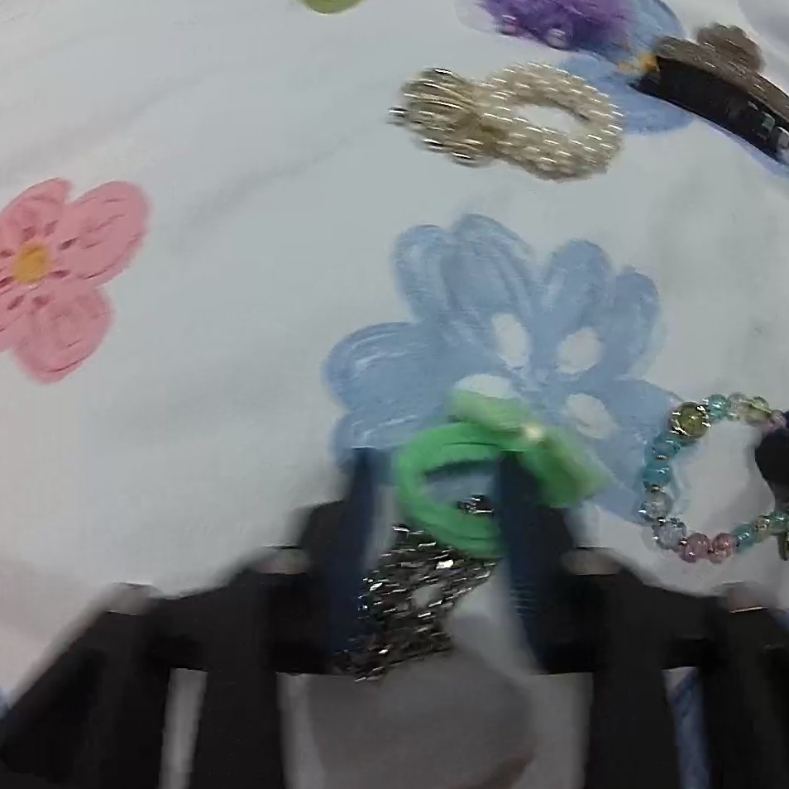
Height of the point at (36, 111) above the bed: 0.0 cm
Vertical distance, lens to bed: 12.8 cm
